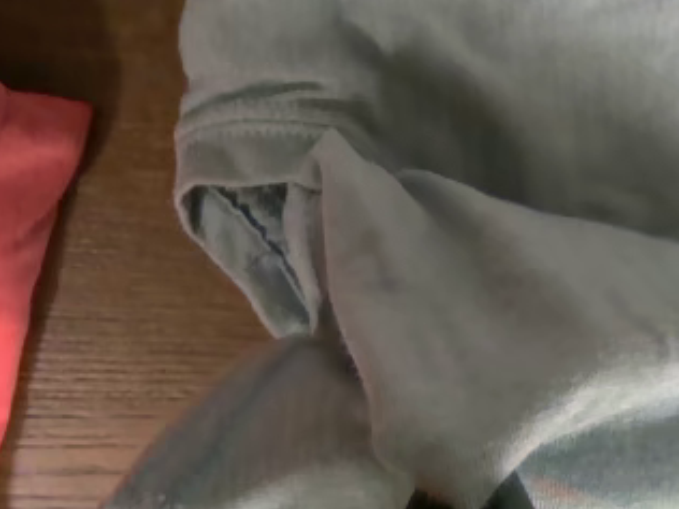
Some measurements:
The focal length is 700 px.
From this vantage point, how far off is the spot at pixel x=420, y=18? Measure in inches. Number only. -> 6.3
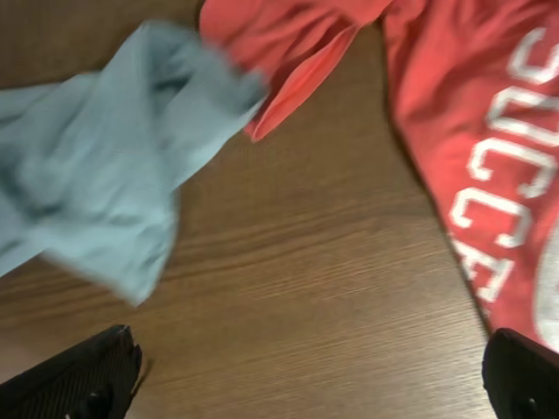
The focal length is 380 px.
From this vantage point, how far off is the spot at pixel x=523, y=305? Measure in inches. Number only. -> 9.3
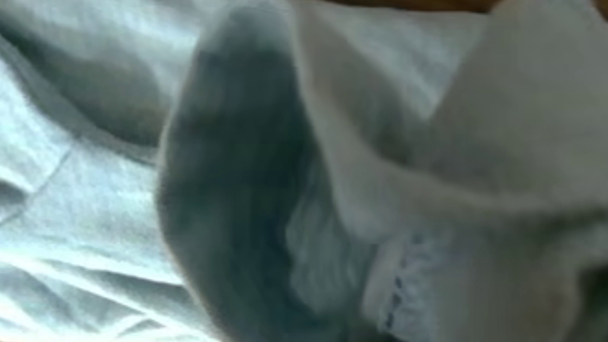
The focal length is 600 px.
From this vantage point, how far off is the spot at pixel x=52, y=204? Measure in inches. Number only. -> 6.8
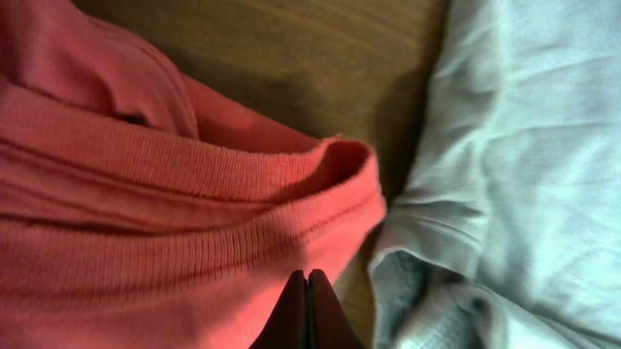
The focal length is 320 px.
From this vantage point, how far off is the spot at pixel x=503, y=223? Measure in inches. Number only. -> 5.6
